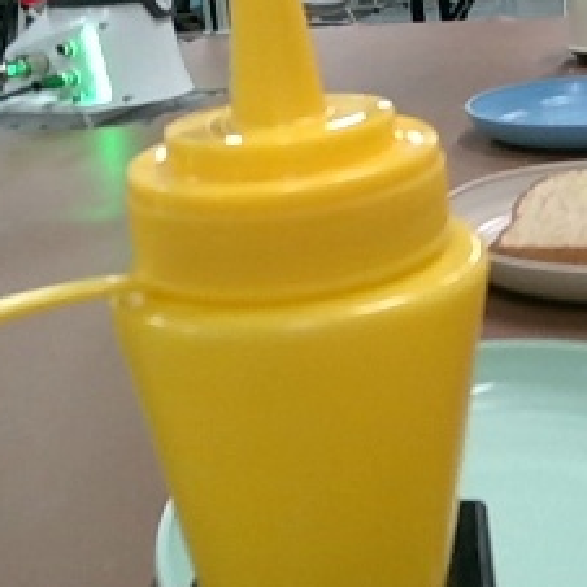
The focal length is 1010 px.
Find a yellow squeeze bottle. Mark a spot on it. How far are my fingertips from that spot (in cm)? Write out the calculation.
Where the fingertips would meet: at (363, 559), depth ≈ 16.4 cm
Yellow squeeze bottle: at (299, 325), depth ≈ 9.7 cm
Forward = object depth - fingertip depth = 9.7 - 16.4 = -6.7 cm
Right of the fingertips ≈ -0.2 cm
Down from the fingertips ≈ -4.7 cm
Straight-line distance = sqrt(forward^2 + right^2 + down^2) = sqrt((-6.7)^2 + (-0.2)^2 + (-4.7)^2) = 8.2 cm
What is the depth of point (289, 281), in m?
0.097
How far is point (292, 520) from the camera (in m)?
0.105
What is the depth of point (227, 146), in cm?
9.6
